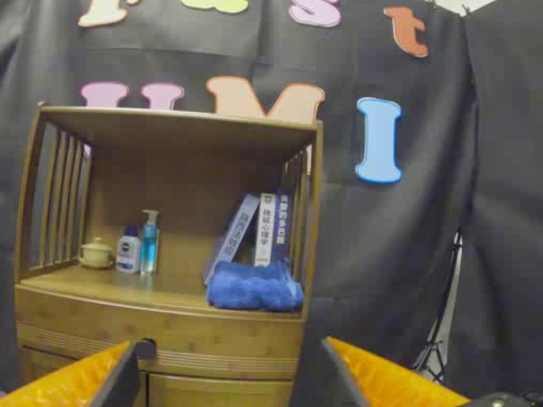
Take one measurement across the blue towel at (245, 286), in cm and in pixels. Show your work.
True size ≈ 16.4 cm
Edge pixels: (208, 286), (299, 286)
Size in the image = 299 − 208 = 91 px
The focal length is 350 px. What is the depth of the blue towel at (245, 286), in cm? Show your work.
Distance from the camera = focal length × true size ÷ size in the image = 350 × 16.4 ÷ 91 = 63.1 cm
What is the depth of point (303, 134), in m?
0.667
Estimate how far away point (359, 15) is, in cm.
105.6
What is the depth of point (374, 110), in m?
1.026
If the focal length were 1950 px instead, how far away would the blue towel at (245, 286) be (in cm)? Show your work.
Distance from the camera = focal length × true size ÷ size in the image = 1950 × 16.4 ÷ 91 = 351.4 cm
